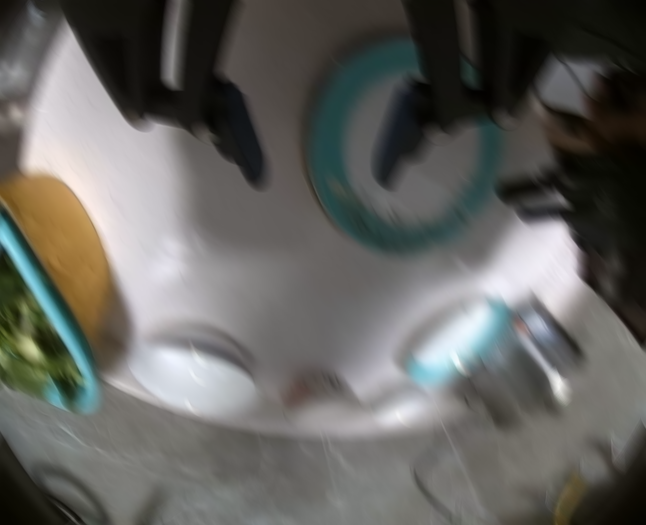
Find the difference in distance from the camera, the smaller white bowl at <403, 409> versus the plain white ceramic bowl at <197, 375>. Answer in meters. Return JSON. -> {"value_m": 0.114}
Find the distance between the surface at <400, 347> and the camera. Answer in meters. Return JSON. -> {"value_m": 0.346}
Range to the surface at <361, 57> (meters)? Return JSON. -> {"value_m": 0.147}
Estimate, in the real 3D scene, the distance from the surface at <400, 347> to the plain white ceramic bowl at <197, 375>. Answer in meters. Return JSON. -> {"value_m": 0.306}
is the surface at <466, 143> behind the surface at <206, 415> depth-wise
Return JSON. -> {"value": false}
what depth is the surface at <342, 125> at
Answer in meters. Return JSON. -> {"value_m": 0.178}
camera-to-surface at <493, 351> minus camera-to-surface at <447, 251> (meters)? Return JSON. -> {"value_m": 0.110}
